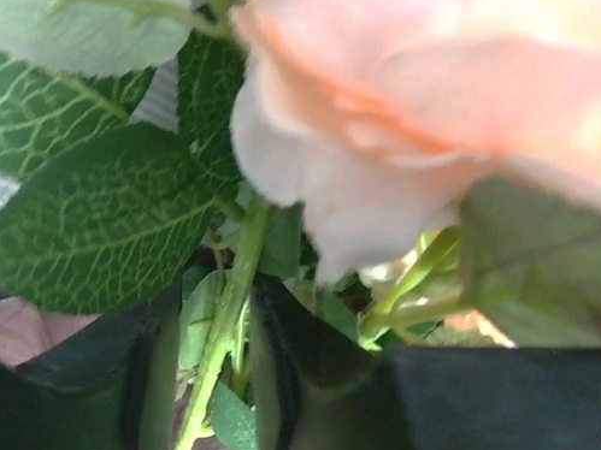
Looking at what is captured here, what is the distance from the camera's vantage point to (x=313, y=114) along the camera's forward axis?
67 millimetres

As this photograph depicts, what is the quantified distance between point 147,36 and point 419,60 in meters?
0.037

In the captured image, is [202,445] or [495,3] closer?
[495,3]

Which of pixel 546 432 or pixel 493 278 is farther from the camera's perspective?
pixel 493 278

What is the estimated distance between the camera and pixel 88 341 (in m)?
0.082

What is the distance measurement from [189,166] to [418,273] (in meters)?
0.046

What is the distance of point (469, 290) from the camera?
75 mm

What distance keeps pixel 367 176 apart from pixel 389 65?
0.014 metres

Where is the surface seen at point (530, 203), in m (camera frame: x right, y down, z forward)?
(0.025, -0.002, 0.062)

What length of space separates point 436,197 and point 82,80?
5.0cm

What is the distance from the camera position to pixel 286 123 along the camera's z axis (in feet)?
0.222

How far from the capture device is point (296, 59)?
0.215 feet

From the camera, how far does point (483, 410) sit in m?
0.033

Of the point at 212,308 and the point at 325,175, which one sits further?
the point at 212,308

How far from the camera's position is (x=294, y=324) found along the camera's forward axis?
9.6 centimetres

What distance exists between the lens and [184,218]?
93mm

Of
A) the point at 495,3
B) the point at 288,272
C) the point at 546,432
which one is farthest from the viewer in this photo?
the point at 288,272

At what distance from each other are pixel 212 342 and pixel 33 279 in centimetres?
7.3

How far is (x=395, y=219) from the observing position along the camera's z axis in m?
0.068

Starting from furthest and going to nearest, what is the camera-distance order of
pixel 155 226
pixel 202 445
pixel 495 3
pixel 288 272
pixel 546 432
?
pixel 202 445 → pixel 288 272 → pixel 155 226 → pixel 495 3 → pixel 546 432

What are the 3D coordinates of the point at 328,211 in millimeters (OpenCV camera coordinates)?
(3, -2, 70)

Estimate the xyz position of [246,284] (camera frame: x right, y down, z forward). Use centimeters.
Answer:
(-1.3, 1.4, 12.3)

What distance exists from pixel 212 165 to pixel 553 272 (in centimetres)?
6.0
